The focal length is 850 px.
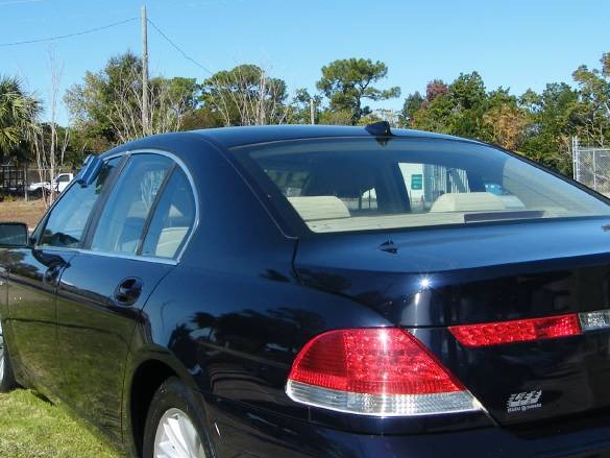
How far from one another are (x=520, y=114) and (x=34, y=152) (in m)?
26.7

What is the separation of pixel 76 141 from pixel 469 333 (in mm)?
44221

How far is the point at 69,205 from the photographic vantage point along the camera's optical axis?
4.65m

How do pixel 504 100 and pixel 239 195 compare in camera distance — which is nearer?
pixel 239 195

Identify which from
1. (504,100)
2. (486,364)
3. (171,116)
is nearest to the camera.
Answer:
(486,364)

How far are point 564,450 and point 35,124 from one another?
120 feet

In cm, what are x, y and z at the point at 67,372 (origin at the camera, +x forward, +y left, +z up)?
(399, 108, -65)

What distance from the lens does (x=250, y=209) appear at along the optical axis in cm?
289

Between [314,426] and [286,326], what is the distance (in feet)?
0.96

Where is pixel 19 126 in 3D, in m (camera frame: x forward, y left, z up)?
(36.24, 12.05, 4.33)

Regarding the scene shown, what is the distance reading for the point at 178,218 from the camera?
3.28 meters

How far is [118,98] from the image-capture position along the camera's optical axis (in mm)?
44562

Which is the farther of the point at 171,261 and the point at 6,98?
the point at 6,98

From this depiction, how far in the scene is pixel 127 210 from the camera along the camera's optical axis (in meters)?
3.82

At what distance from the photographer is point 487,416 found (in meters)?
2.17

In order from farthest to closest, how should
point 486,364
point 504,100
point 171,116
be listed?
point 504,100
point 171,116
point 486,364

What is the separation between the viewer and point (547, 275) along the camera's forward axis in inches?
89.2

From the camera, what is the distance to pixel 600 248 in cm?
250

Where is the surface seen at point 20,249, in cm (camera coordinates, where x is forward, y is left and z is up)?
(498, 163, -12)

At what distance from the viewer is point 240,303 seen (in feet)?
8.53

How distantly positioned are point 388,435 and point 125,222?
1990 millimetres

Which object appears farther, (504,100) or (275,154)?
(504,100)

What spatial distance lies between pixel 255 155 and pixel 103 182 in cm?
127
